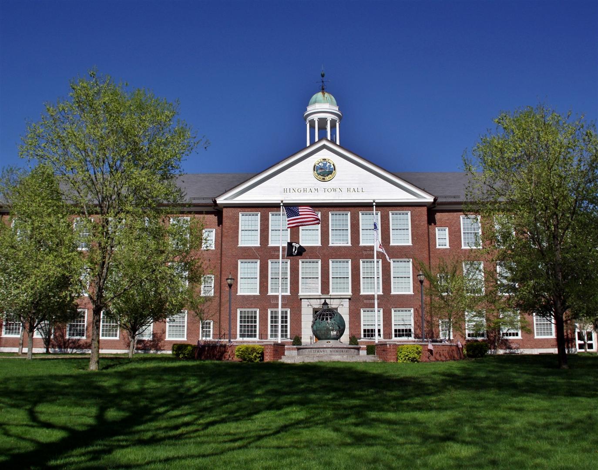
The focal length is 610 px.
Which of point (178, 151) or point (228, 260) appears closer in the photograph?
point (178, 151)

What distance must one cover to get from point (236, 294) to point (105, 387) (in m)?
23.6

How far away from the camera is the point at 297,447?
35.9 feet

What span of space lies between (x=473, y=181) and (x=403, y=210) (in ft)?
24.8

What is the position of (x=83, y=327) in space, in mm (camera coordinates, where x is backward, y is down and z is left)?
(-42156, 6365, 14912)

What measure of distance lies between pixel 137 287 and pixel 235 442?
1444 centimetres

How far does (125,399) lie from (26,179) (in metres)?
18.6

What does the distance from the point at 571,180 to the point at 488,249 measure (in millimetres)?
4575

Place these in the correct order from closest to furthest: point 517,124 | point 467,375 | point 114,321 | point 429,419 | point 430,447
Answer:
point 430,447 → point 429,419 → point 467,375 → point 517,124 → point 114,321

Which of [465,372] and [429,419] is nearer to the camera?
[429,419]

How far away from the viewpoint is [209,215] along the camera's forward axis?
142ft

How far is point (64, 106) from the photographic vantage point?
78.3 ft

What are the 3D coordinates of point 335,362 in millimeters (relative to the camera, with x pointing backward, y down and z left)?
(-26203, 5471, -1562)

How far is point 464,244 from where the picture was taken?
42.0 meters

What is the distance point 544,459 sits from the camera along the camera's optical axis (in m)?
9.96

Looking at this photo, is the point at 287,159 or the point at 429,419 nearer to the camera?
the point at 429,419

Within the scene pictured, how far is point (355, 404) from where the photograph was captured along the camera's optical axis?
602 inches

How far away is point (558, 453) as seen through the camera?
1036 centimetres

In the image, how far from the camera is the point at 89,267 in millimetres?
23375

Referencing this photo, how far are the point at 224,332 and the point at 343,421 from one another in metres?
27.7

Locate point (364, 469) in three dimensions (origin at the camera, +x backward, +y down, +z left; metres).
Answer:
(-9.35, 3.59, -1.00)

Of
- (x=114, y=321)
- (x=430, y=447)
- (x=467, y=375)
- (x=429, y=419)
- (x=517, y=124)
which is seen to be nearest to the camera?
(x=430, y=447)

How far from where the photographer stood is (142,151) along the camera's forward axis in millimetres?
24438
